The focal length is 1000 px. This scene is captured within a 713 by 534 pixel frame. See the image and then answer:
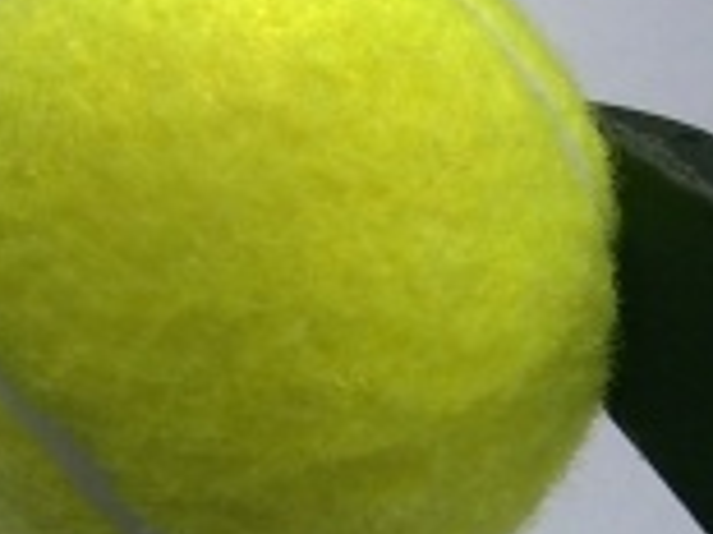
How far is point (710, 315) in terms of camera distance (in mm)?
95

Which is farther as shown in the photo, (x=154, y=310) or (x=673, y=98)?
(x=673, y=98)

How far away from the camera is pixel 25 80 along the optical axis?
0.08 metres

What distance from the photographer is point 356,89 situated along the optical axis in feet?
0.27

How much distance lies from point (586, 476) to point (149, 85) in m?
0.28

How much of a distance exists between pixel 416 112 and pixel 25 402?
0.04 m

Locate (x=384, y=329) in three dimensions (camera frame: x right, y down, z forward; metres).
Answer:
(0.002, 0.005, 0.082)

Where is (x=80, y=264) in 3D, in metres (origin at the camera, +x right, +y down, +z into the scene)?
(-0.023, 0.000, 0.079)

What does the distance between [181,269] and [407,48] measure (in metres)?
0.03

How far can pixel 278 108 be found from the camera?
3.16 inches

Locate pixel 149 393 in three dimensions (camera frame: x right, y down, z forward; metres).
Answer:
(-0.017, 0.010, 0.080)

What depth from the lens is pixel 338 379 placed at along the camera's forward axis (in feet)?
0.27

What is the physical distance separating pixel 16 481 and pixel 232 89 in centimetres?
3.9

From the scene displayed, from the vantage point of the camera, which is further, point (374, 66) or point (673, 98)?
point (673, 98)

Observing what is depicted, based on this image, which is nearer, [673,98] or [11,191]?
[11,191]

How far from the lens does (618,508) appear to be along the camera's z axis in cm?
33.0

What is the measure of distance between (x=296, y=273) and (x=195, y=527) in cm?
2.4

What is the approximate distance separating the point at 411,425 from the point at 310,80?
1.16 inches

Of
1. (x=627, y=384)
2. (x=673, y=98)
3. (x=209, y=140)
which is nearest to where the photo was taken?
(x=209, y=140)

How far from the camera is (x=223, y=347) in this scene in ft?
0.26

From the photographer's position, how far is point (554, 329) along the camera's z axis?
92 mm

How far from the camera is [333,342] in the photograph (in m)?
0.08

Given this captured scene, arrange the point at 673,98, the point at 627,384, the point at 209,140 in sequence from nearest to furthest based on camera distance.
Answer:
1. the point at 209,140
2. the point at 627,384
3. the point at 673,98
